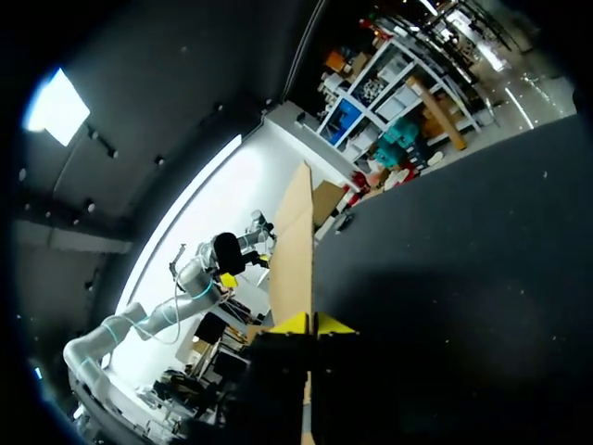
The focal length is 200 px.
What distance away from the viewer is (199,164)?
9.371 feet

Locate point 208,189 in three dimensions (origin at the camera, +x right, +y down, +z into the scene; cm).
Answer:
(-180.0, -86.0, 303.7)

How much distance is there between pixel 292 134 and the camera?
3.29 metres

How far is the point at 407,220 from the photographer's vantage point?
14.55 inches

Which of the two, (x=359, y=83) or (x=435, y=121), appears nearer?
(x=435, y=121)

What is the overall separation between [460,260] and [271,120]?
3.90 metres

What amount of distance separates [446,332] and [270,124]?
4.02 metres

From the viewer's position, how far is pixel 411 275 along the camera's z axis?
260 mm

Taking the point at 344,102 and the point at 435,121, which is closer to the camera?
the point at 435,121

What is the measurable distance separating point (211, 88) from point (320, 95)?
6.280 ft

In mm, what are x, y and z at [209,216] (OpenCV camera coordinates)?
(-1735, -373, 3022)

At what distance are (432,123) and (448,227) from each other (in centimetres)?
250.9

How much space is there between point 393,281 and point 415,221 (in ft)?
0.44

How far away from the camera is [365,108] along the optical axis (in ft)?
7.18

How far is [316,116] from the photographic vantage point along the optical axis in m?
3.34

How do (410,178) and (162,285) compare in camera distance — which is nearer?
(410,178)

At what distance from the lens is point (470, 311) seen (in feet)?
0.46

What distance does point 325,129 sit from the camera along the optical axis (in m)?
3.27

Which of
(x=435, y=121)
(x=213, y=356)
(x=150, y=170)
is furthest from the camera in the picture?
(x=150, y=170)

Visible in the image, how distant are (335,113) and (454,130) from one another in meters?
1.99

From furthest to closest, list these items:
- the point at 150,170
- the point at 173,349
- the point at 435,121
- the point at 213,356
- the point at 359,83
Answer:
the point at 173,349 → the point at 150,170 → the point at 359,83 → the point at 435,121 → the point at 213,356

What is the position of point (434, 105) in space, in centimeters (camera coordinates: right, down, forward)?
(134.5, -144.5, 141.7)

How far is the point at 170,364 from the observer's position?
7.684 ft
